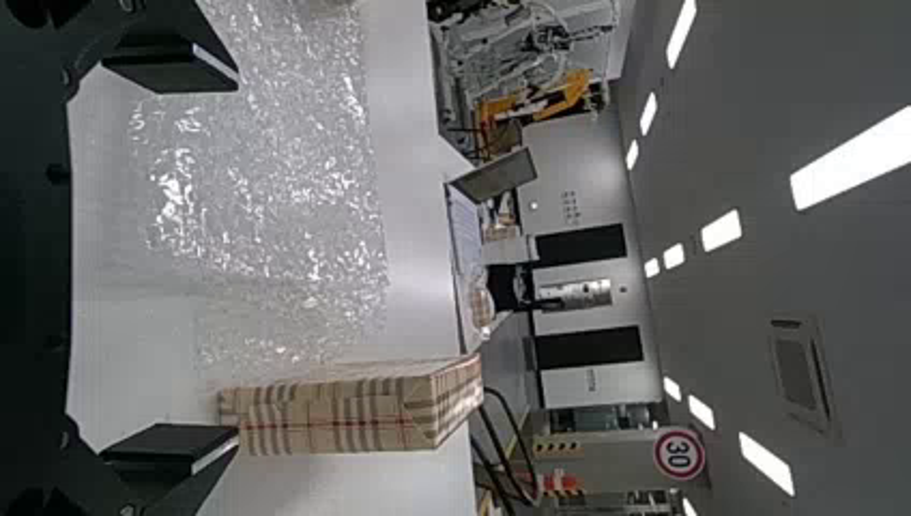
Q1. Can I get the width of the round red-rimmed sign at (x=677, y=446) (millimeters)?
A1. 425 mm, roughly.

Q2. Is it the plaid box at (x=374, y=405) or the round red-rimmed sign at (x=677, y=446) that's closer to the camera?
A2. The plaid box.

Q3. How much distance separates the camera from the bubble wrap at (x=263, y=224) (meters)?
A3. 0.26 m, roughly.

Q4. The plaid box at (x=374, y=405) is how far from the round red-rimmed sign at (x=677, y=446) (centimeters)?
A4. Somewhere around 482 cm.

